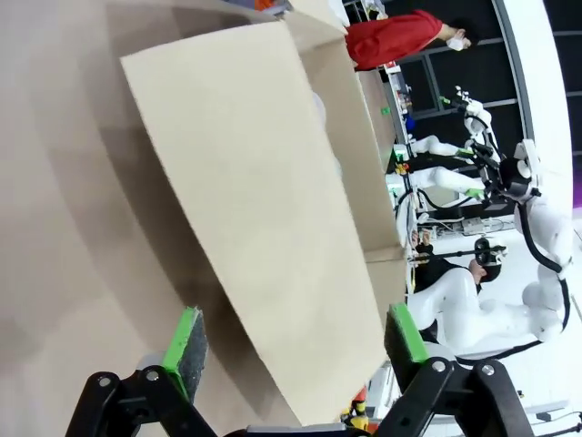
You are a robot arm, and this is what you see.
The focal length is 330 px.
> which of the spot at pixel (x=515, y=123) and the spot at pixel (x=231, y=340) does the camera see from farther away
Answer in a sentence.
Of the two, the spot at pixel (x=515, y=123) and the spot at pixel (x=231, y=340), the farther is the spot at pixel (x=515, y=123).
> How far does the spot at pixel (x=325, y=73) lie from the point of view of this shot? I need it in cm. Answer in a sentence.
In camera coordinates, the spot at pixel (x=325, y=73) has a depth of 46.5 centimeters.
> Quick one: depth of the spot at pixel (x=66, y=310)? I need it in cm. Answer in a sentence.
From the lens, the spot at pixel (x=66, y=310) is about 14.2 centimeters away.
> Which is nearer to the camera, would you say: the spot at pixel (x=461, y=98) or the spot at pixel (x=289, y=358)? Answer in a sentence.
Between the spot at pixel (x=461, y=98) and the spot at pixel (x=289, y=358), the one that comes first in depth is the spot at pixel (x=289, y=358).
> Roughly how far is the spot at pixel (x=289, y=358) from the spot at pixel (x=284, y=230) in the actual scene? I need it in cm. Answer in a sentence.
Going straight from the spot at pixel (x=289, y=358) to the spot at pixel (x=284, y=230) covers 9.6 centimeters.
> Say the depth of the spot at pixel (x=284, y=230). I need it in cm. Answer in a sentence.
From where the picture was taken, the spot at pixel (x=284, y=230) is about 22.4 centimeters away.
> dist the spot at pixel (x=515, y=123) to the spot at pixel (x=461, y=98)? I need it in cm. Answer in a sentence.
Going straight from the spot at pixel (x=515, y=123) to the spot at pixel (x=461, y=98) covers 282.6 centimeters.
